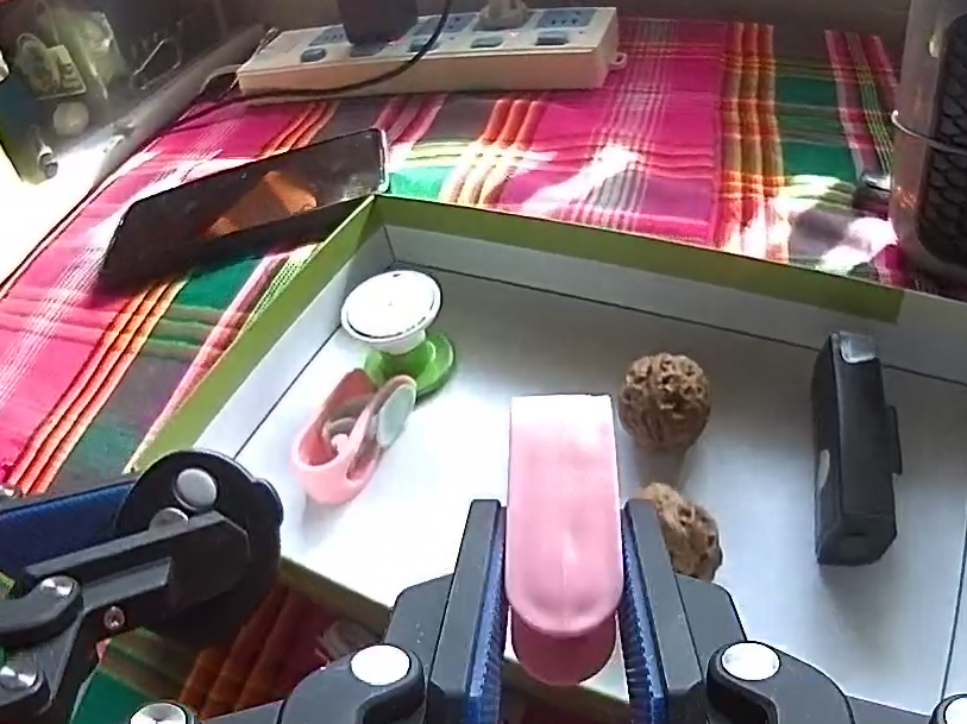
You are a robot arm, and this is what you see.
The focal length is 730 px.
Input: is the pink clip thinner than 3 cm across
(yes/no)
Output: yes
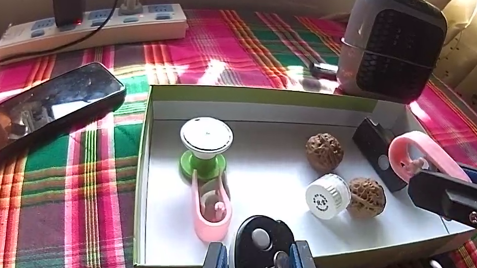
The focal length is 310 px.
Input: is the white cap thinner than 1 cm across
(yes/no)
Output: no
